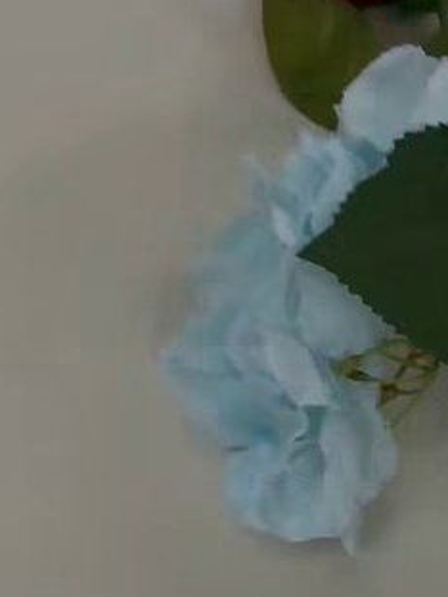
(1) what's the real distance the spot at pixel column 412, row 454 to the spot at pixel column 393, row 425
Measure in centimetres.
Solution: Around 1.3 centimetres, point to point.
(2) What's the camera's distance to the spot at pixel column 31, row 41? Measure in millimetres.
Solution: Maybe 310 millimetres.
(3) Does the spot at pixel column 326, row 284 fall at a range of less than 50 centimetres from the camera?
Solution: Yes
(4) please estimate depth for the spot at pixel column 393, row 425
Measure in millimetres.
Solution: I'd estimate 293 millimetres.
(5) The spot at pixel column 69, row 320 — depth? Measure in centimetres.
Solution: I'd estimate 28.4 centimetres.
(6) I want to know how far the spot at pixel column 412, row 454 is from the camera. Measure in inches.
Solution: Somewhere near 11.5 inches.
